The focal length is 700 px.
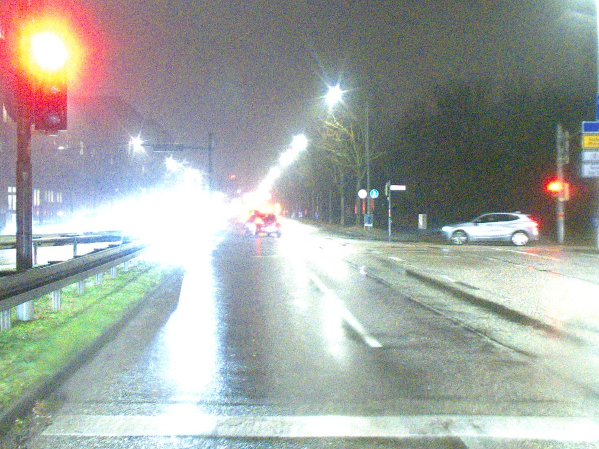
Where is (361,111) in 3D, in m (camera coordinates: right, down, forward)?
(4.78, -8.39, 54.52)

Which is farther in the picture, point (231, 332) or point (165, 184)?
point (165, 184)

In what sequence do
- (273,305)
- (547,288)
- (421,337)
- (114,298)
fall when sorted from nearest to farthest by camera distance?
(421,337), (114,298), (273,305), (547,288)

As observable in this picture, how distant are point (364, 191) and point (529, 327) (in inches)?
1714

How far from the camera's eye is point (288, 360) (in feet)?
24.7

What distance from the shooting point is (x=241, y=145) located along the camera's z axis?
137 feet

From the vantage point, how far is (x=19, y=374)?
572 centimetres

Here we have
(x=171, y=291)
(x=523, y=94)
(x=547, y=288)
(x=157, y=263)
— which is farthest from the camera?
(x=523, y=94)

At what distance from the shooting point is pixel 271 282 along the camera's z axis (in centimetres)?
1531

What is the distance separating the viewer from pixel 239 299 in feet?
41.1

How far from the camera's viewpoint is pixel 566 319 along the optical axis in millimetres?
10496

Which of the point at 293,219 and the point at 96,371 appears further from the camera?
the point at 293,219

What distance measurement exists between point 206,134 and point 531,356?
35578mm

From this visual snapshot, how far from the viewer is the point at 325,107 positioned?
193 feet

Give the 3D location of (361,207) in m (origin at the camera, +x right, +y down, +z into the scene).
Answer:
(4.67, -1.21, 53.32)

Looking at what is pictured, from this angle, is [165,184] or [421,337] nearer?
[421,337]

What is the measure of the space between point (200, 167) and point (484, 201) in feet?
82.8

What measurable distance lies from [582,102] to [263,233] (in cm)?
2074

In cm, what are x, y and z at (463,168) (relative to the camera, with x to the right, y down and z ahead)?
(1521, -494, 6543)

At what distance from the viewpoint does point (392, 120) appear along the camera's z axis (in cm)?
5925

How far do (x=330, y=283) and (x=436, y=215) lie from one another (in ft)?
159

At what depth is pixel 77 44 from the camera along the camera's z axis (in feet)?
28.1

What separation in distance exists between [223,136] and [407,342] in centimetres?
3407
